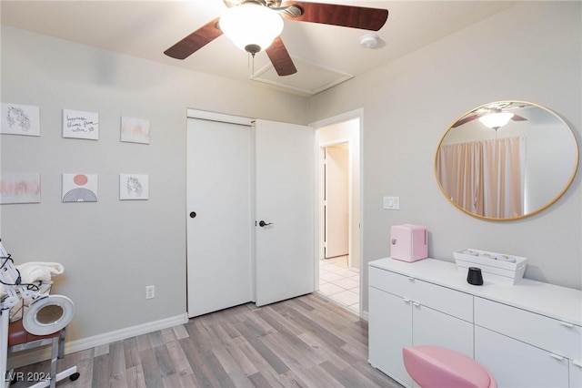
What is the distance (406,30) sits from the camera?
79.4 inches

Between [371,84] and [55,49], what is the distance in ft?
8.96

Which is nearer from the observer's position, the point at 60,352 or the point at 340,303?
the point at 60,352

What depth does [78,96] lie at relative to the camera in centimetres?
222

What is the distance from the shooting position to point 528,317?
1311mm

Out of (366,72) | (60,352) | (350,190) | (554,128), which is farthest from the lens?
(350,190)

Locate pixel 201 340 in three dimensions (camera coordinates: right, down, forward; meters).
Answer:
(-0.80, 1.31, 2.43)

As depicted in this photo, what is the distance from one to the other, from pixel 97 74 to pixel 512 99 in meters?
3.17

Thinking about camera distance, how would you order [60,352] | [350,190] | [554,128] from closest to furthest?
[554,128], [60,352], [350,190]

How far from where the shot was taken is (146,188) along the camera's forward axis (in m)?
2.50

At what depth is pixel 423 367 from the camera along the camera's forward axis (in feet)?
4.26

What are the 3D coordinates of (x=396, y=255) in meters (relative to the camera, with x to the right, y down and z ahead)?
(0.84, 0.49, 2.17)

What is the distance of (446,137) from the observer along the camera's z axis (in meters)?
2.13

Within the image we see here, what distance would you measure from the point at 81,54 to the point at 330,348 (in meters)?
3.21

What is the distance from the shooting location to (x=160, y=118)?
2.57 metres

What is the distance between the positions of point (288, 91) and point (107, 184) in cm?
219

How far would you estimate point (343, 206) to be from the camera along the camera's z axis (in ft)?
16.9

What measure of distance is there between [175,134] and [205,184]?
58cm

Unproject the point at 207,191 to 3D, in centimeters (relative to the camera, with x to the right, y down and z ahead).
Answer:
(-89, -2, 289)

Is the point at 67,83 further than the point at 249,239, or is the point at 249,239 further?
the point at 249,239

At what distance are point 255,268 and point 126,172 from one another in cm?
163

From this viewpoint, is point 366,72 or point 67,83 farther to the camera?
point 366,72

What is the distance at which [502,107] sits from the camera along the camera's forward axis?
183cm
